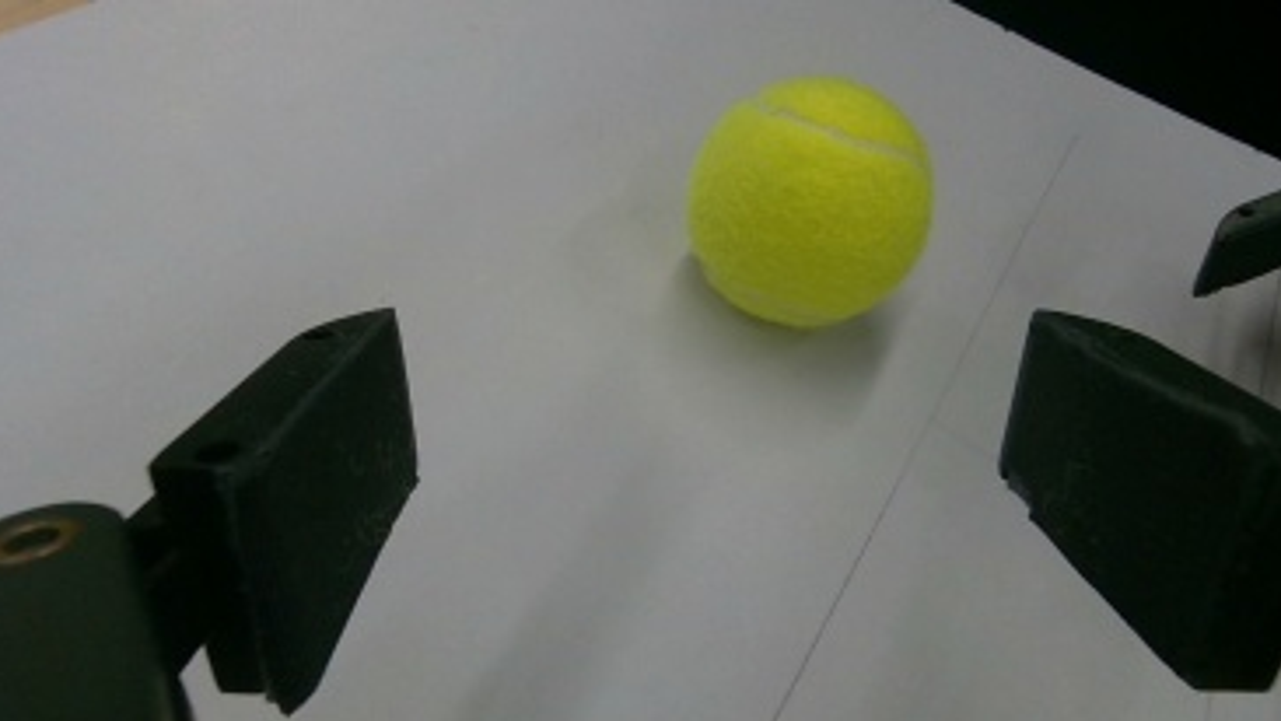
Operator: How wide does the hand have to open to take the yellow-green tennis ball @ (813, 183)?
(A) 0.032 m
(B) 0.060 m
Robot: (B)
Operator: distance from camera to the yellow-green tennis ball @ (813, 183)?
(A) 0.034 m
(B) 0.180 m
(C) 0.104 m
(D) 0.060 m
Robot: (B)
